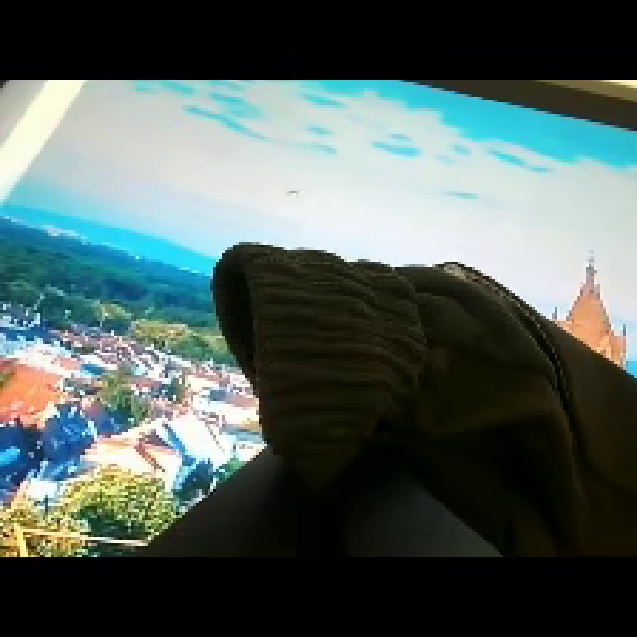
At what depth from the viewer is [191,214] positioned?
20.09 inches

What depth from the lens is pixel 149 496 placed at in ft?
1.255

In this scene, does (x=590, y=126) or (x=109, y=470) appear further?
(x=590, y=126)

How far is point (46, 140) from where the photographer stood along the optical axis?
0.560 metres

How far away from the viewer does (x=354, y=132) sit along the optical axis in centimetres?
56.1

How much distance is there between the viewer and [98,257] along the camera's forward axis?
48.8cm

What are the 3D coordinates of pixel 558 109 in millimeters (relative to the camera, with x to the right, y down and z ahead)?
(221, -187, 577)

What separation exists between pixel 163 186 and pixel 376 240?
171mm

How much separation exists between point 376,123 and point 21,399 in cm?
35.0

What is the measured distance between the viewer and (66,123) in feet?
1.875

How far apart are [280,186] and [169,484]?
24.9 centimetres

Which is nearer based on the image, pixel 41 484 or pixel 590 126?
pixel 41 484

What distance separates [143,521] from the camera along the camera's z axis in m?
0.374

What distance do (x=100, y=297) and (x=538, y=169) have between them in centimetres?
34.6

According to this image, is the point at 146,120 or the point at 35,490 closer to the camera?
the point at 35,490

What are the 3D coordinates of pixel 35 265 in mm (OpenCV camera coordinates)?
(-186, -46, 485)

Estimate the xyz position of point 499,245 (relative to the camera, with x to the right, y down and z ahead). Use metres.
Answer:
(0.144, -0.060, 0.488)

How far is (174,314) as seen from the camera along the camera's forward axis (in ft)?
1.502

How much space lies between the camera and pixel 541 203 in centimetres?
51.2

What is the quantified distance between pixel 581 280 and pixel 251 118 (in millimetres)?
293

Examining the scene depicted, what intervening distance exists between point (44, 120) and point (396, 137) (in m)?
0.295
